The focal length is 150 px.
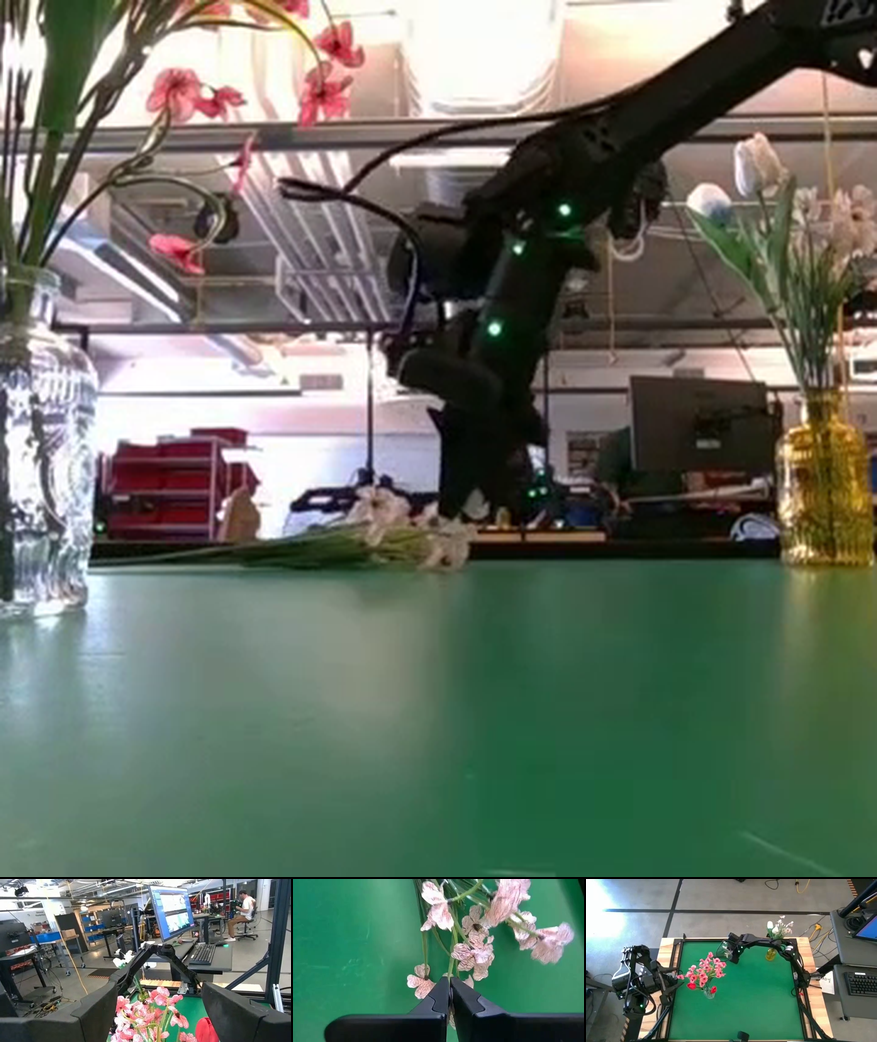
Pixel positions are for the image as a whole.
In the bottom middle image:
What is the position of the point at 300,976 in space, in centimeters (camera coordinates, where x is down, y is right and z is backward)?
(1.7, -14.3, -15.3)

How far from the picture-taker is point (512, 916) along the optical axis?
0.127 metres

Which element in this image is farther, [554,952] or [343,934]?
[343,934]

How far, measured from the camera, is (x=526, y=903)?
5.60 inches

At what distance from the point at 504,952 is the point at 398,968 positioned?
10.6 cm

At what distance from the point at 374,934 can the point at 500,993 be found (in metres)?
0.139

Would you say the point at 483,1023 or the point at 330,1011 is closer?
the point at 483,1023

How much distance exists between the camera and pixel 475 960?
12.9 cm

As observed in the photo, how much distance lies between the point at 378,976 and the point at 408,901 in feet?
0.264

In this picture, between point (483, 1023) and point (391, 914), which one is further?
point (391, 914)

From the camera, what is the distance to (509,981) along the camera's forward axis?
14.4cm

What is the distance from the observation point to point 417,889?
147 millimetres

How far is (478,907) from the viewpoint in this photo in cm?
13.6

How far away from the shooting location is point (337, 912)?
0.151 metres

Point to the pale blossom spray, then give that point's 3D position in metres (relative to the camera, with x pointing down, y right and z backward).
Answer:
(475, 947), at (-0.012, 0.033, -0.130)

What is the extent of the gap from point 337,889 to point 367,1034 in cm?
17.0

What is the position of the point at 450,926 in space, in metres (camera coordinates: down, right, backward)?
(-0.029, 0.011, -0.125)

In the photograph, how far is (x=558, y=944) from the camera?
0.125 meters
